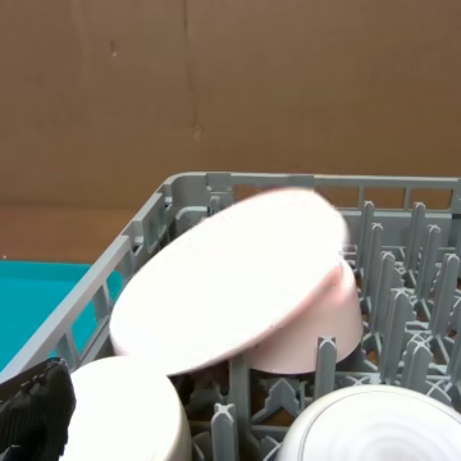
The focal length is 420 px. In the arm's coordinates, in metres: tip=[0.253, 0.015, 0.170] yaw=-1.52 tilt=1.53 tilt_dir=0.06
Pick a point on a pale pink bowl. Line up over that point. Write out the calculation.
Pale pink bowl: at (282, 356)
Spot straight below the gripper: below the picture
Gap right in the picture ≈ 0.006 m
Gap up in the picture ≈ 0.128 m
Picture right, in the arm's axes = (cos(yaw), sin(yaw)) = (cos(-1.52), sin(-1.52)) = (0.051, -0.999)
Picture up, in the arm's axes = (-sin(yaw), cos(yaw)) = (0.999, 0.051)
Move = gap right × picture right + gap up × picture up = 0.006 × (0.051, -0.999) + 0.128 × (0.999, 0.051) = (0.128, 0.001) m
Goal = tip + move = (0.253, 0.015) + (0.128, 0.001) = (0.381, 0.016) m
Distance to move = √(0.128² + 0.001²) = 0.128 m
Lined up before the move (within 0.02 m)? 0.128 ≥ 0.02, so no
